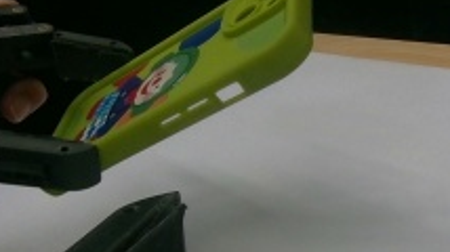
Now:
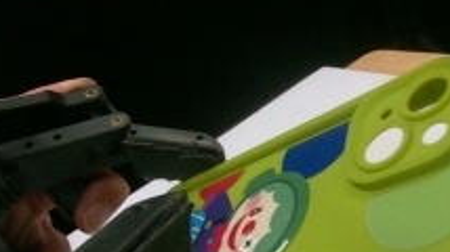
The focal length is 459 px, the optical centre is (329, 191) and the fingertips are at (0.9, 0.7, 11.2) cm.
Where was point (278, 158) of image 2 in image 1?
[176, 46]
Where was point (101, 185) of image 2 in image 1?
[25, 85]
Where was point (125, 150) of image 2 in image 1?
[51, 50]
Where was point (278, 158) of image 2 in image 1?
[176, 46]
